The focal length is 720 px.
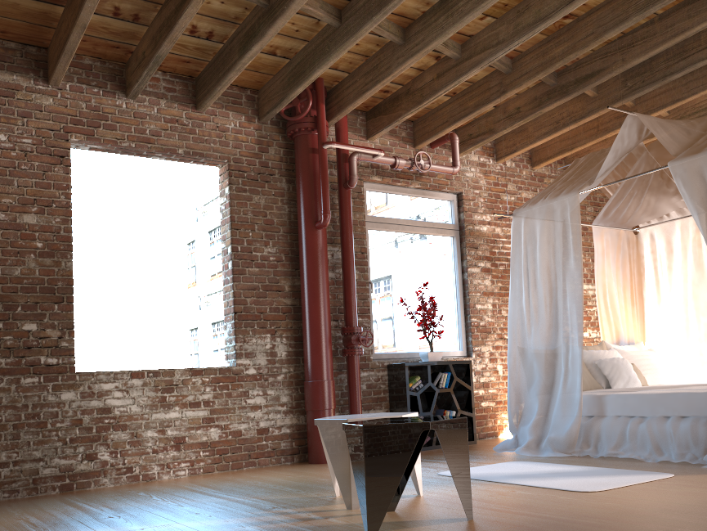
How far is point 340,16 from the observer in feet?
18.2

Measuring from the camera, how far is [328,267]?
654 centimetres

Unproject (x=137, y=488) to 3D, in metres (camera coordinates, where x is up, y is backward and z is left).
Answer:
(-1.65, -5.30, 1.59)

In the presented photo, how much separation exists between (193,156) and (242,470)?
8.90ft

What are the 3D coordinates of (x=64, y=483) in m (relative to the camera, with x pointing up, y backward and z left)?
(-1.62, -5.32, 2.13)

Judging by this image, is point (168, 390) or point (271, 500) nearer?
point (271, 500)

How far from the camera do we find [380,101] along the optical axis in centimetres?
714

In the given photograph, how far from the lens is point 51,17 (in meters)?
5.41

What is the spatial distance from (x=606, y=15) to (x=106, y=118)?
3.99 meters

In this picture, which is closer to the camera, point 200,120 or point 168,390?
point 168,390

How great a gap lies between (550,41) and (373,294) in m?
2.80

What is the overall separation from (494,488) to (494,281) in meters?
3.98

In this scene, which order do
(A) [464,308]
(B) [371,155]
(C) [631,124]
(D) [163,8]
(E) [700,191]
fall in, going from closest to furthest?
1. (E) [700,191]
2. (D) [163,8]
3. (C) [631,124]
4. (B) [371,155]
5. (A) [464,308]

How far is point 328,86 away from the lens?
22.2 feet

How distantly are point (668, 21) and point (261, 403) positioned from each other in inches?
181

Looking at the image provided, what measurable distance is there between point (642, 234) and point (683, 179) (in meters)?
2.43

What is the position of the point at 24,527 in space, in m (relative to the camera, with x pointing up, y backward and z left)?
(-1.43, -3.92, 1.79)

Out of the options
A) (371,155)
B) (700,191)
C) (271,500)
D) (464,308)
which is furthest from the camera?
(464,308)

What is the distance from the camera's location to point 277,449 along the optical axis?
6265 mm

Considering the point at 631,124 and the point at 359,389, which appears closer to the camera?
the point at 631,124

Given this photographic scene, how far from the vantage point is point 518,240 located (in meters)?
6.29

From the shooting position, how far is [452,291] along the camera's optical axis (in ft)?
25.4

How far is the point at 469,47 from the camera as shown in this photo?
6080 mm
